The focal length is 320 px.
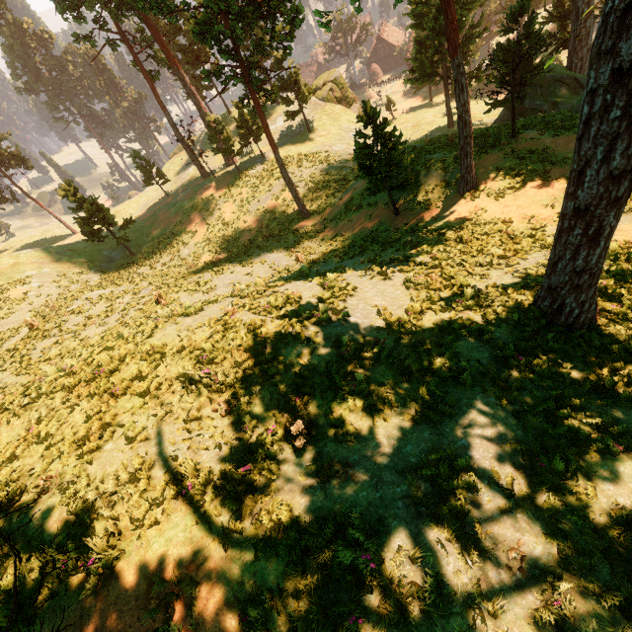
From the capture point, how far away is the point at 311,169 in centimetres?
3334

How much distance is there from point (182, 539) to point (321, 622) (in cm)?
236

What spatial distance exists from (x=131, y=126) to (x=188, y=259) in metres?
72.3

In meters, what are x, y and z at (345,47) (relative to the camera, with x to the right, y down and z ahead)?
(6.42, -59.13, 69.69)

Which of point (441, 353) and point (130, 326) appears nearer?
point (441, 353)

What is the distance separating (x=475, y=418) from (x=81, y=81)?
103184 mm

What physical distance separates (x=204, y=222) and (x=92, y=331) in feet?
64.2

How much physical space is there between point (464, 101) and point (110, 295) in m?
23.9

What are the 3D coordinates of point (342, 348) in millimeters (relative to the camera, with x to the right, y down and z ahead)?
(620, 761, 7492)

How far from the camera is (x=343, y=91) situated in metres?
46.0

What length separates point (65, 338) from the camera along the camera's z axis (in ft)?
55.3

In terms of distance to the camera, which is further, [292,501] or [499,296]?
[499,296]

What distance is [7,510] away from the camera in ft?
17.9

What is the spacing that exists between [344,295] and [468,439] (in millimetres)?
5300

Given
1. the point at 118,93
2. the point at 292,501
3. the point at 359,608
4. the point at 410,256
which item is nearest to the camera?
the point at 359,608

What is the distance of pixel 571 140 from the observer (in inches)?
626

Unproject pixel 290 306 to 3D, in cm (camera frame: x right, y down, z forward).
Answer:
(-72, -27, 907)

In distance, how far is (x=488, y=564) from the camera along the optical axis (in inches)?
168

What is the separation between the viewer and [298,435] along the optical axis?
6.05 meters

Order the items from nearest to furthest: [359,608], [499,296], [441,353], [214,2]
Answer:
[359,608], [441,353], [499,296], [214,2]

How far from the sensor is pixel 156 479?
5.62 metres

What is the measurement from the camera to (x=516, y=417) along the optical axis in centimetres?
612

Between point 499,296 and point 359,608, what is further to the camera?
point 499,296
